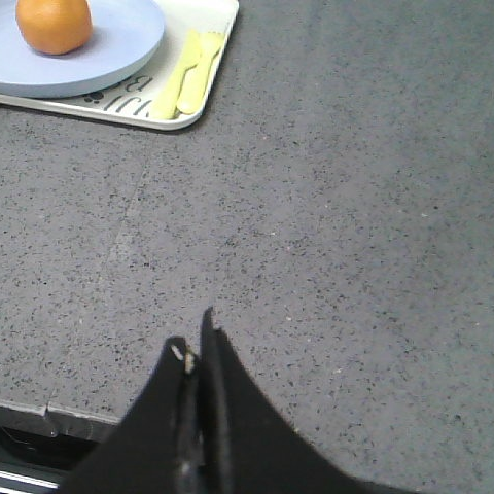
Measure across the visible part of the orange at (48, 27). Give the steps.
Physical size ~ 7.0 cm
Edge pixels: (19, 27), (92, 27)
Apparent size = 92 - 19 = 73 px
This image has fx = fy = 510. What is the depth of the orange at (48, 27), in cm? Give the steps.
Depth = focal length * physical size / apparent size = 510 * 7.0 / 73 = 48.9 cm
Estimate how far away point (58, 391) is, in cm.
29.8
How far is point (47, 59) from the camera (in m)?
0.53
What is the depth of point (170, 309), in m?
0.33
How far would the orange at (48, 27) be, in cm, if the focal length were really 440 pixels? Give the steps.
Depth = focal length * physical size / apparent size = 440 * 7.0 / 73 = 42.2 cm
